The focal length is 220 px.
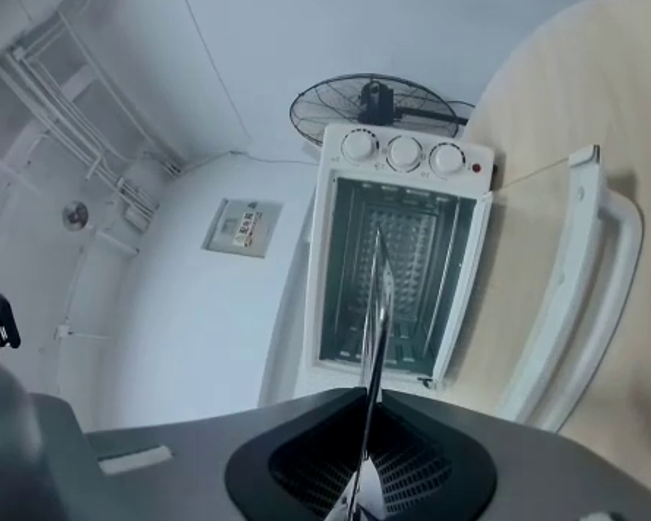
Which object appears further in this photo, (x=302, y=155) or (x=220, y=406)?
(x=302, y=155)

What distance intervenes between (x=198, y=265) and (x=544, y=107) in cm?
181.0

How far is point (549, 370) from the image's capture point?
8.9 centimetres

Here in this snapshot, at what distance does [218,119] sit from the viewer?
61.36 inches

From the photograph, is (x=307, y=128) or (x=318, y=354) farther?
(x=307, y=128)

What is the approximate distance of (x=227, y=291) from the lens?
4.629ft

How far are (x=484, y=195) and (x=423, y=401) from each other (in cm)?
29.9

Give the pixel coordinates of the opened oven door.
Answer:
(601,281)

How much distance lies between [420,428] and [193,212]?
207.5cm

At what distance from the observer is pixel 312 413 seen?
72 mm

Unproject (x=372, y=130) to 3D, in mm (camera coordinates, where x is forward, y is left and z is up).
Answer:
(287, -59, 182)

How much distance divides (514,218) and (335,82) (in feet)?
3.093

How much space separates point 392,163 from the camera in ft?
0.931

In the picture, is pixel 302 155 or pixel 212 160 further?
pixel 212 160

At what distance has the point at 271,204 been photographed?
1.642m

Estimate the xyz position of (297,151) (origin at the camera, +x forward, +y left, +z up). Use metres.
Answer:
(1.661, 0.231, 0.830)

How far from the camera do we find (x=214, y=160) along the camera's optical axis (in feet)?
6.484

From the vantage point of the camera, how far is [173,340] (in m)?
1.344
